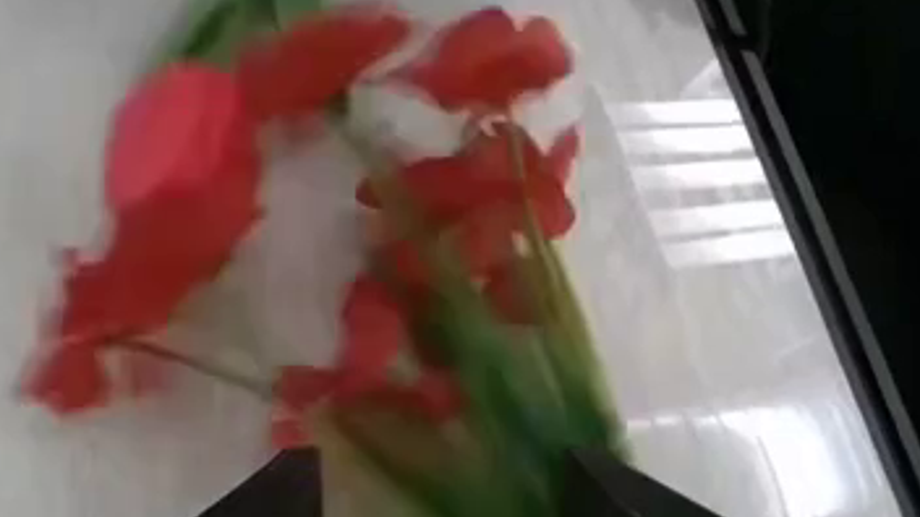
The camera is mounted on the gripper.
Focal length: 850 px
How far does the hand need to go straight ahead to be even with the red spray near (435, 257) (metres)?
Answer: About 0.103 m.
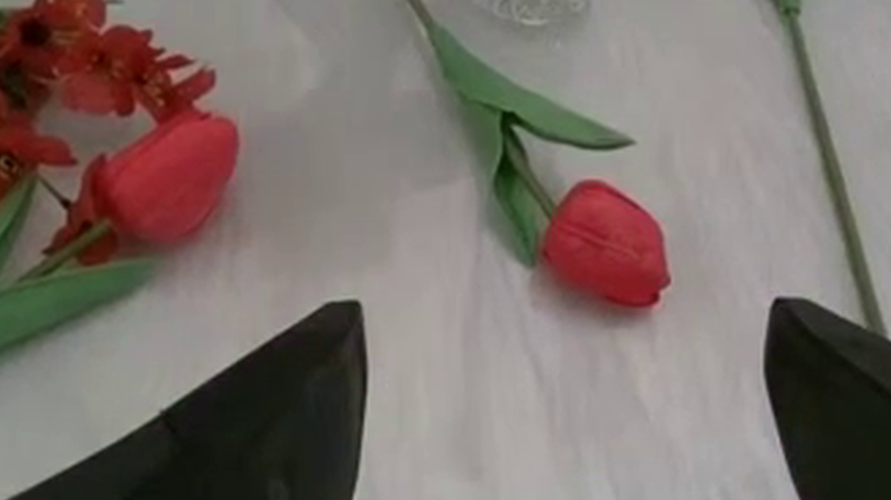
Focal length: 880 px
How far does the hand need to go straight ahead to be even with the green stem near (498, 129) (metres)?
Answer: About 0.210 m.
